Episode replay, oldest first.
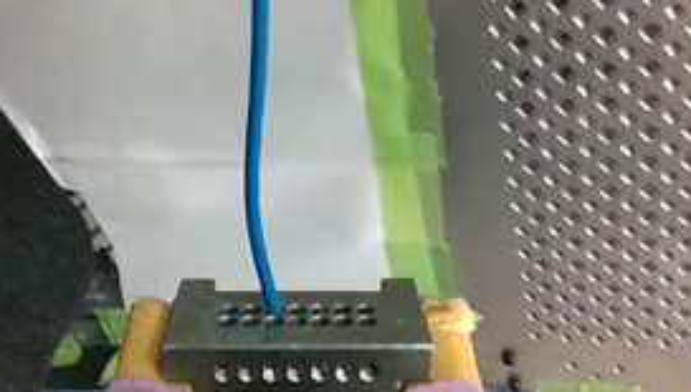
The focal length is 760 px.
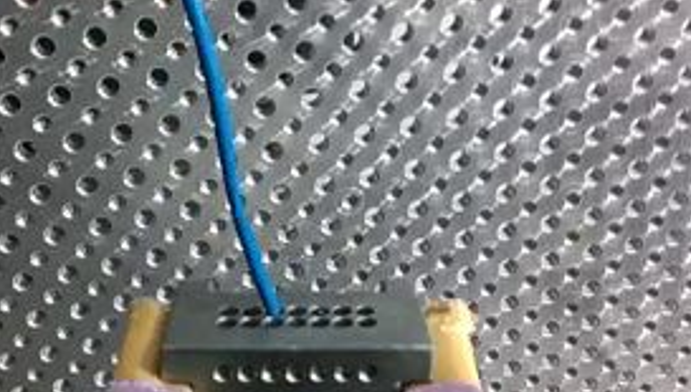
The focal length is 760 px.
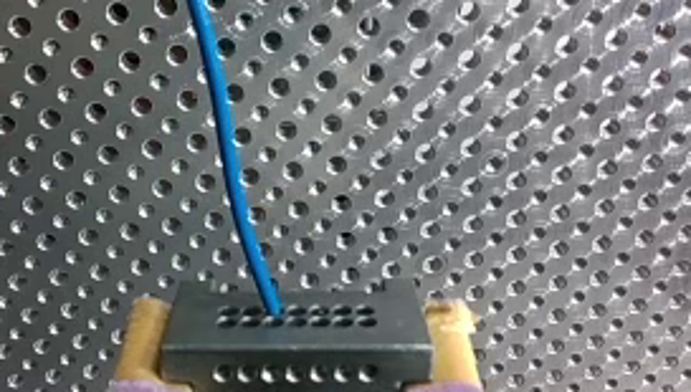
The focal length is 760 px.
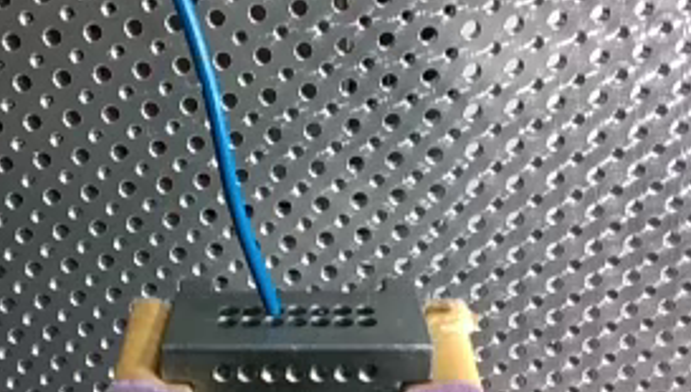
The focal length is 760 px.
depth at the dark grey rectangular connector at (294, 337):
112 millimeters.
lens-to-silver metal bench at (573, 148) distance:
395 millimeters.
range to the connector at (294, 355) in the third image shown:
111 millimeters.
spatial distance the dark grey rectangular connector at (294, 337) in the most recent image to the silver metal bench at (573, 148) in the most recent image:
312 millimeters.
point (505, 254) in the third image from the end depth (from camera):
363 millimeters.
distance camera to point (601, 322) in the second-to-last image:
396 millimeters.
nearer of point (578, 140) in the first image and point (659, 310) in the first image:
Point (578, 140) in the first image.
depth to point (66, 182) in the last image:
388 millimeters.
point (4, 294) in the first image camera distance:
558 millimeters.
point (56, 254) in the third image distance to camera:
353 millimeters.
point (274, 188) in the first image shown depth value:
514 millimeters.
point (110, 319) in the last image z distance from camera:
417 millimeters.
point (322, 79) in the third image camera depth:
330 millimeters.
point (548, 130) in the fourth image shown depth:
391 millimeters.
